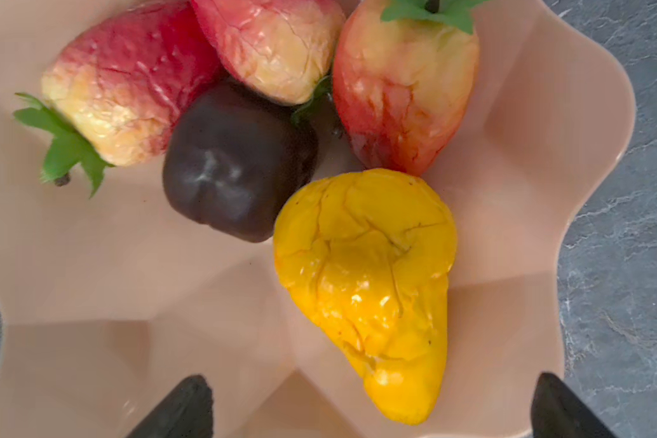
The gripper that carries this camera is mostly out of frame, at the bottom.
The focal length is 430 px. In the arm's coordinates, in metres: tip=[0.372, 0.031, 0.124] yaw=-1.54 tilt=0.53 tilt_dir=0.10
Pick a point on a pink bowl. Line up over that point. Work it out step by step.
Pink bowl: pixel (68, 293)
Where the gripper would land: (378, 343)
Error right in the image ≈ -0.130 m
Error up in the image ≈ 0.005 m
Image right, in the arm's axes = (cos(yaw), sin(yaw)) = (cos(-1.54), sin(-1.54)) = (0.031, -1.000)
Image up, in the arm's axes = (-sin(yaw), cos(yaw)) = (1.000, 0.031)
Move = error right * image right + error up * image up = -0.130 * (0.031, -1.000) + 0.005 * (1.000, 0.031) = (0.001, 0.130) m
Goal = tip + move = (0.372, 0.031) + (0.001, 0.130) = (0.373, 0.161) m
Distance to move = sqrt(0.001^2 + 0.130^2) = 0.130 m
Lined up before moving (within 0.02 m)? 0.130 >= 0.02, so no
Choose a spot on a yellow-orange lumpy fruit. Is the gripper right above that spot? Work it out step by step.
Yellow-orange lumpy fruit: pixel (365, 279)
Where the gripper would land: (378, 343)
Error right in the image ≈ -0.004 m
Error up in the image ≈ 0.019 m
Image right, in the arm's axes = (cos(yaw), sin(yaw)) = (cos(-1.54), sin(-1.54)) = (0.031, -1.000)
Image up, in the arm's axes = (-sin(yaw), cos(yaw)) = (1.000, 0.031)
Move = error right * image right + error up * image up = -0.004 * (0.031, -1.000) + 0.019 * (1.000, 0.031) = (0.019, 0.005) m
Goal = tip + move = (0.372, 0.031) + (0.019, 0.005) = (0.391, 0.036) m
Distance to move = sqrt(0.019^2 + 0.005^2) = 0.01965 m
Lined up (within 0.02 m)? 0.01965 < 0.02, so yes
